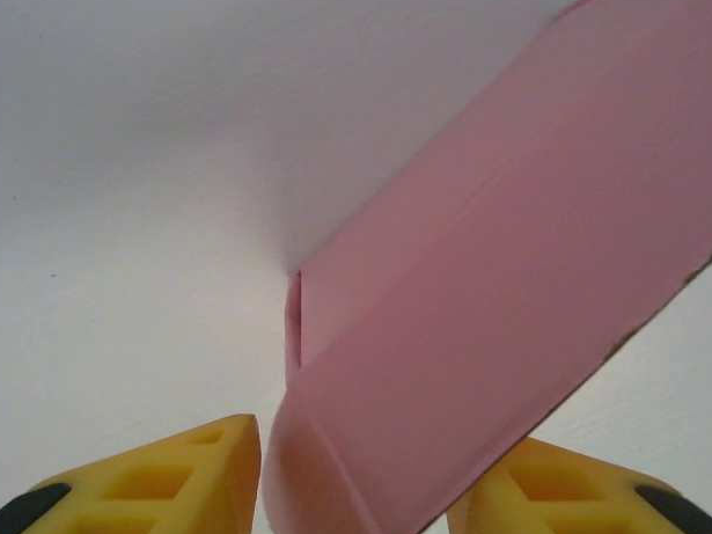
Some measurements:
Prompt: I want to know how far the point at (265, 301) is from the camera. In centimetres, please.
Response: 18.7 cm.

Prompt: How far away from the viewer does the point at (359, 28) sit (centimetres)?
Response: 17.5 cm.

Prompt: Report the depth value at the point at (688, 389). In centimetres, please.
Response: 22.1 cm.

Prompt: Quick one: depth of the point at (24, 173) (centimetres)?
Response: 17.0 cm.

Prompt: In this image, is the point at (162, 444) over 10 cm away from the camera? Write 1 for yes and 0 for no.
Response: 0

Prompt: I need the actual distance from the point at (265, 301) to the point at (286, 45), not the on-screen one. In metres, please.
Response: 0.101 m.

